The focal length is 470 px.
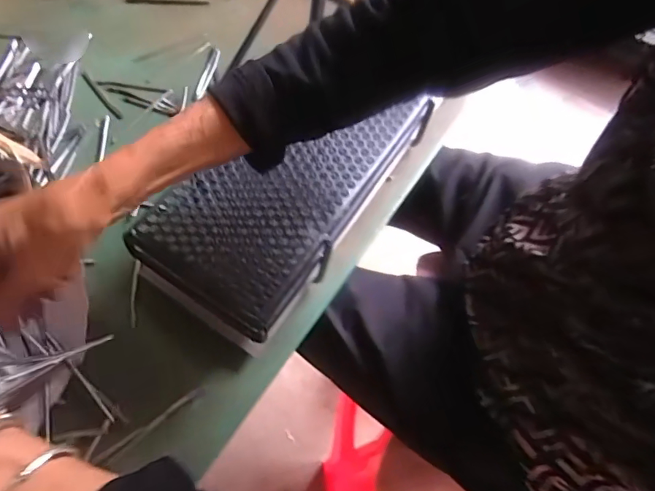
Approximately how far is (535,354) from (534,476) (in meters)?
0.098

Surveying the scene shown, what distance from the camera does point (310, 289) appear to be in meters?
0.470

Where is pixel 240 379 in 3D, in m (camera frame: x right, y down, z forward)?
(-0.082, 0.121, 0.437)

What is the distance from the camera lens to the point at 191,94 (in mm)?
576

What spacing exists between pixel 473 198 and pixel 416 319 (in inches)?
7.11

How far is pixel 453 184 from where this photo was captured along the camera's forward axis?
628 millimetres

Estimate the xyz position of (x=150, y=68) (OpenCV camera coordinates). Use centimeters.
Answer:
(-23.9, -23.8, 59.7)

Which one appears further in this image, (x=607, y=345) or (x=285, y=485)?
(x=285, y=485)

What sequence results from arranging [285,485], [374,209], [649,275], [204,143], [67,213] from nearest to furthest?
[649,275], [67,213], [204,143], [374,209], [285,485]

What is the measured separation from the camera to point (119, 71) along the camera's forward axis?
594 millimetres

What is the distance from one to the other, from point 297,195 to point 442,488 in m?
0.361

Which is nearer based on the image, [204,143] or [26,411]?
[204,143]

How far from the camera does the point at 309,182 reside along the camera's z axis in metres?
0.434

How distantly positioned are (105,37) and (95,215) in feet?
1.538

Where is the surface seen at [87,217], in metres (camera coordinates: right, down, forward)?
(-0.152, -0.018, 0.284)

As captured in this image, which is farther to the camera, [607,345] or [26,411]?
[26,411]

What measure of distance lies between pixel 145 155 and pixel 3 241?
0.331 feet

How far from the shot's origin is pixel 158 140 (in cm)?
29.4

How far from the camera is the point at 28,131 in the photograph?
0.531 m

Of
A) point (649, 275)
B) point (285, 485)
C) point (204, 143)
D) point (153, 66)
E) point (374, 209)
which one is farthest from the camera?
point (285, 485)

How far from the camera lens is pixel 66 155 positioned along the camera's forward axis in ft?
1.726

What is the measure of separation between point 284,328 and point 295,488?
0.613 meters

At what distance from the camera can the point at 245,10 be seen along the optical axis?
677 millimetres
